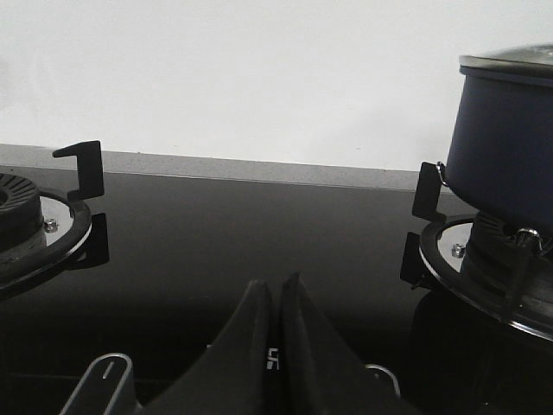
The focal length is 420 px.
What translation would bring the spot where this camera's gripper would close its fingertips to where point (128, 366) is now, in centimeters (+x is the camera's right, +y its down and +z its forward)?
(-5.5, 3.2, 4.3)

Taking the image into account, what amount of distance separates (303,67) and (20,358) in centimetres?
41.8

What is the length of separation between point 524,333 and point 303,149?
35.2 centimetres

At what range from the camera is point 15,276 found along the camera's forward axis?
277 millimetres

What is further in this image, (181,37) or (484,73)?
(181,37)

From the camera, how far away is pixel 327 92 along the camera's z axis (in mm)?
534

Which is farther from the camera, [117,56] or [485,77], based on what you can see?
[117,56]

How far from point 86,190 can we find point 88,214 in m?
0.033

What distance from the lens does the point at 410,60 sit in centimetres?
52.2

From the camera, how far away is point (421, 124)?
551mm

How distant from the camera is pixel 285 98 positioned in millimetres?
536

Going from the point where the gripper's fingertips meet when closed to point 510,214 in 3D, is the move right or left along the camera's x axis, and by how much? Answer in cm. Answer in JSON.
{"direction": "right", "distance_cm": 14.0}

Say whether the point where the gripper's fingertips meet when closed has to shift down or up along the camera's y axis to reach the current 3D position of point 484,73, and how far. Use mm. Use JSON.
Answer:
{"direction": "up", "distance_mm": 103}

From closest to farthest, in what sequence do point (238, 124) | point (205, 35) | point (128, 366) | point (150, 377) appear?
point (128, 366), point (150, 377), point (205, 35), point (238, 124)

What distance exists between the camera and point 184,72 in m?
0.523

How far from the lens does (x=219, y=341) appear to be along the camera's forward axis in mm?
83

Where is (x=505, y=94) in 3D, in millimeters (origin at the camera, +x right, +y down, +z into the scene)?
(131, -55, 246)

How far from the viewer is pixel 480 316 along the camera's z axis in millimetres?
275

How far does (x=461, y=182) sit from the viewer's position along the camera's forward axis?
0.291 m

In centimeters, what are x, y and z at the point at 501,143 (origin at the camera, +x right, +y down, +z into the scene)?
(13.3, -2.8, 25.4)

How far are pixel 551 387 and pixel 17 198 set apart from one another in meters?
0.352

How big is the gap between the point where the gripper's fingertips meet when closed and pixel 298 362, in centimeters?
3.6

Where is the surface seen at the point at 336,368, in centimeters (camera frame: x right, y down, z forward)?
(1.0, 3.1, 7.5)

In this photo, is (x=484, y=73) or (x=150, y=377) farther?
(x=484, y=73)

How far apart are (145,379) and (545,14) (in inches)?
22.35

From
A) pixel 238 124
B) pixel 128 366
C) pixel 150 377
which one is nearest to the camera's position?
pixel 128 366

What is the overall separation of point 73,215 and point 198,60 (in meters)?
0.255
